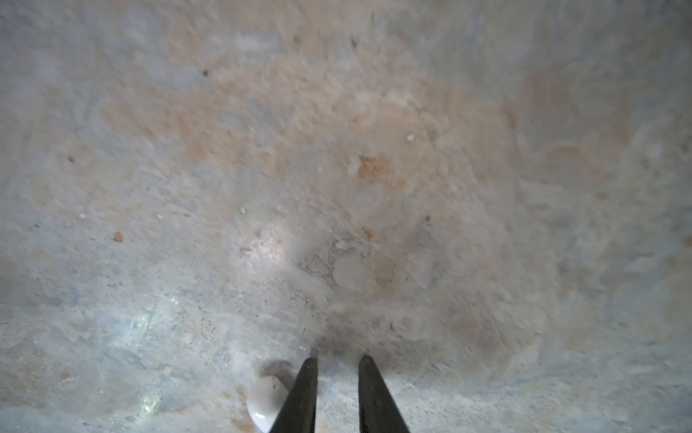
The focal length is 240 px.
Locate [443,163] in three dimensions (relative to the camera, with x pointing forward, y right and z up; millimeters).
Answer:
(66, 30, 18)

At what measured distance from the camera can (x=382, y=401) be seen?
0.07m

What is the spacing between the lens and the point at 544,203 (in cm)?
6.8

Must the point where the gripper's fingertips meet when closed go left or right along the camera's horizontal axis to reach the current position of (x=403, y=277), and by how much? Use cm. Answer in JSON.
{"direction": "right", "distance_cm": 2.4}

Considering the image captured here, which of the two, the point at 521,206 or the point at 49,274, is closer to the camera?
the point at 521,206

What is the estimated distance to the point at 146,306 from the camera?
9.3 centimetres

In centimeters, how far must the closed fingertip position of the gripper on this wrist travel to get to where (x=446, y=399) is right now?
4.9

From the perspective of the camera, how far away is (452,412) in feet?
0.33

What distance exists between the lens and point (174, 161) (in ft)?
0.24

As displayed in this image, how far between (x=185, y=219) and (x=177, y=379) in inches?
2.87

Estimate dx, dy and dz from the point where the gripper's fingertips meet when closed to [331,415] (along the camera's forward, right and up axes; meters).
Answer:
(0.013, 0.000, -0.025)

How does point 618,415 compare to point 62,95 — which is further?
point 618,415

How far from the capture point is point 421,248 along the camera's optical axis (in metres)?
0.08

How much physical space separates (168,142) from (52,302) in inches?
3.36

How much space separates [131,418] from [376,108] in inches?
6.73

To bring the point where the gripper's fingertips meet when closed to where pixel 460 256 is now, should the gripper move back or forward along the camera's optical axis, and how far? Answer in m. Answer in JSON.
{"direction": "back", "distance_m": 0.019}

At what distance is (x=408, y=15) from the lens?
0.06 metres

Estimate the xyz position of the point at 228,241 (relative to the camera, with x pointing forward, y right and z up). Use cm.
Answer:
(8.0, -3.5, -0.2)

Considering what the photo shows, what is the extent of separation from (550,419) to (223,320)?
13.6 centimetres

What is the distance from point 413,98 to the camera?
61 millimetres

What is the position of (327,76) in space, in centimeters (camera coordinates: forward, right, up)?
(6.1, -0.1, 3.7)

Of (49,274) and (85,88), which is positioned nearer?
(85,88)

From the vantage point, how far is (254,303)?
0.09 meters

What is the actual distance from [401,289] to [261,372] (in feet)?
0.22

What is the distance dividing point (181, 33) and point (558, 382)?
16.0 centimetres
